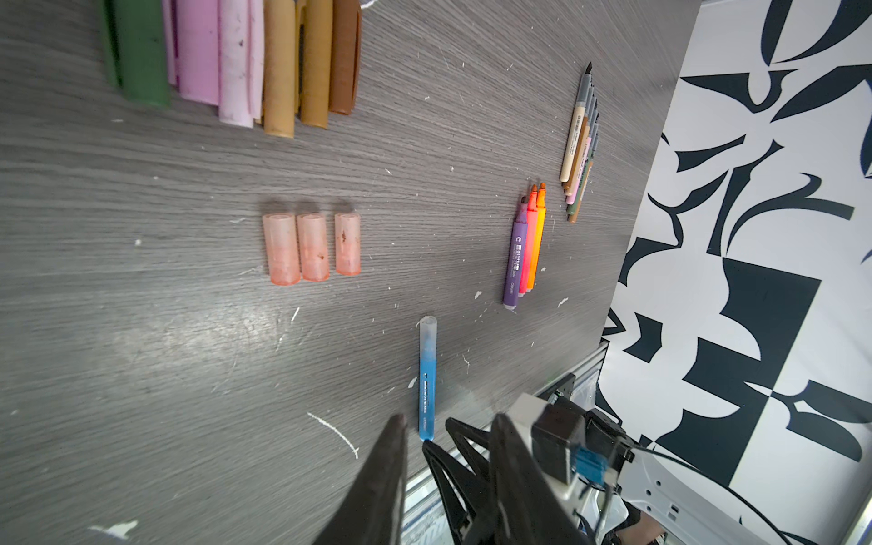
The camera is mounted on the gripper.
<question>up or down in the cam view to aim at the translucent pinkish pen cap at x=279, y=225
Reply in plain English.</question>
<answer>Up, in its own frame.</answer>
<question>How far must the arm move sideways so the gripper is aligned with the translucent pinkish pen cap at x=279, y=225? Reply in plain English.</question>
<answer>Maybe 87 mm left.</answer>
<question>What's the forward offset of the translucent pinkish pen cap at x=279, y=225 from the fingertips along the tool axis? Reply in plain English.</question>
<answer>Around 90 mm to go.</answer>
